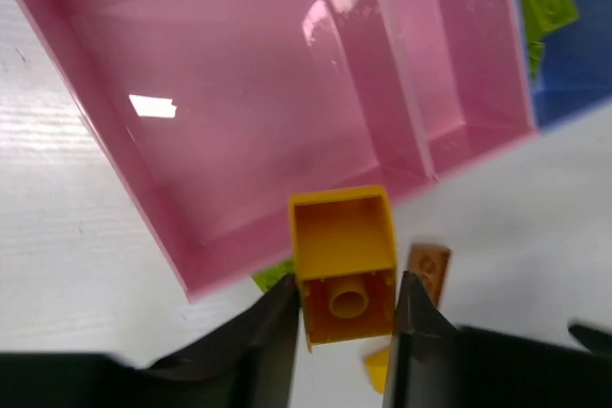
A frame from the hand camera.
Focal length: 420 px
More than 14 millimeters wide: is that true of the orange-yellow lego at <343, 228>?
Yep
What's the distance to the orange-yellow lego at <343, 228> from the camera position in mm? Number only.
145
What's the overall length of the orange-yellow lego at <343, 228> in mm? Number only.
52
